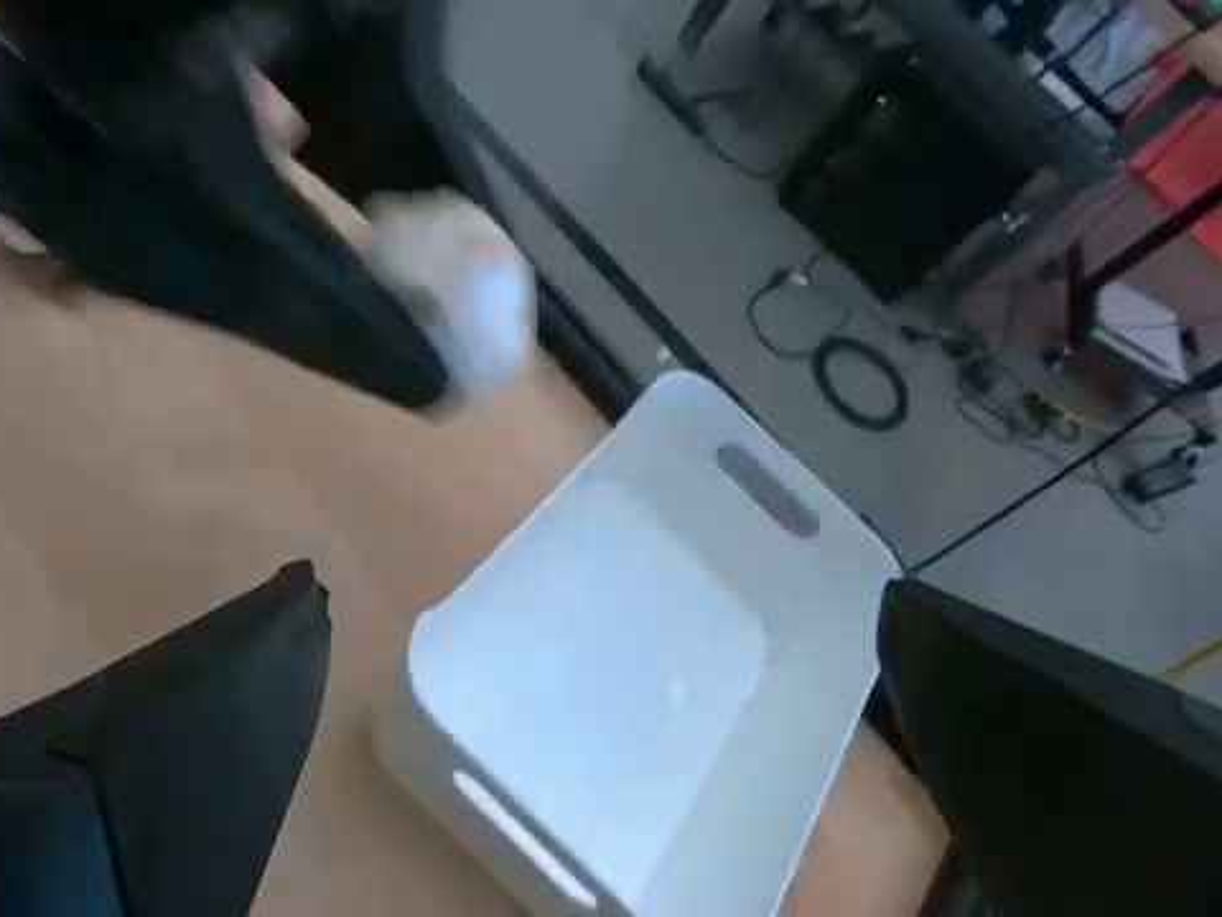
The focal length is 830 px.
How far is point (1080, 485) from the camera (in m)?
2.234
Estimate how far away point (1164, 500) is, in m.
2.386
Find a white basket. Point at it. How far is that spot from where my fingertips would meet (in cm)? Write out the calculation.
Where the fingertips would meet: at (620, 606), depth ≈ 10.9 cm
White basket: at (617, 722), depth ≈ 34.4 cm
Forward = object depth - fingertip depth = 34.4 - 10.9 = 23.5 cm
Right of the fingertips ≈ 2.2 cm
Down from the fingertips ≈ 8.8 cm
Distance = √(forward² + right² + down²) = √(23.5² + 2.2² + 8.8²) = 25.2 cm
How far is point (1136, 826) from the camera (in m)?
0.068
